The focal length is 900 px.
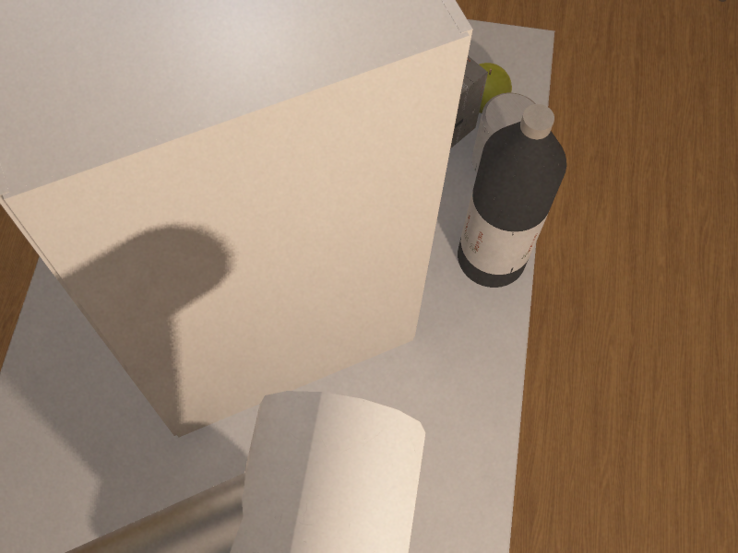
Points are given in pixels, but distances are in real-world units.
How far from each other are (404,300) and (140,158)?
18.12 inches

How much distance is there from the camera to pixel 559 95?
2.33 meters

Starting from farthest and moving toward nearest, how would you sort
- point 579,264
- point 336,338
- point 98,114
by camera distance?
1. point 579,264
2. point 336,338
3. point 98,114

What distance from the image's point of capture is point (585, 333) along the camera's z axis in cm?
206.5

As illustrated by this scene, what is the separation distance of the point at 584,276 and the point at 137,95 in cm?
171.0

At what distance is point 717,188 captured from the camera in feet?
7.31

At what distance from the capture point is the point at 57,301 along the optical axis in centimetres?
110.3

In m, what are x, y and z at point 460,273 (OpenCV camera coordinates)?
(0.116, -0.004, 1.129)

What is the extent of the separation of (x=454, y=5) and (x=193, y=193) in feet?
0.69

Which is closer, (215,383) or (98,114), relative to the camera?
(98,114)

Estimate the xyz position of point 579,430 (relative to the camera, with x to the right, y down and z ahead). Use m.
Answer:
(0.464, 0.340, 1.972)

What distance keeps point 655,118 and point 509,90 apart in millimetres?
1258

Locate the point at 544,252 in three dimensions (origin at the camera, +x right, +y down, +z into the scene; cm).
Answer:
(42.1, -5.9, 214.8)

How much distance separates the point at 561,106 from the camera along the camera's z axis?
231.8 centimetres

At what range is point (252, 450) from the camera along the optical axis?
1.721 feet

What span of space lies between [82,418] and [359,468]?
645 millimetres

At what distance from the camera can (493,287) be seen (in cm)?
112.0

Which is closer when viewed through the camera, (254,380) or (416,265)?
(416,265)

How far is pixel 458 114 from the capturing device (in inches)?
44.55

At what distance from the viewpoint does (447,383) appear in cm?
107.0

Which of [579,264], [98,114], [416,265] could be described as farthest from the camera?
[579,264]

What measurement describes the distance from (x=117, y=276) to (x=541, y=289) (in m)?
1.57

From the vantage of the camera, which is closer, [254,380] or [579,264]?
[254,380]
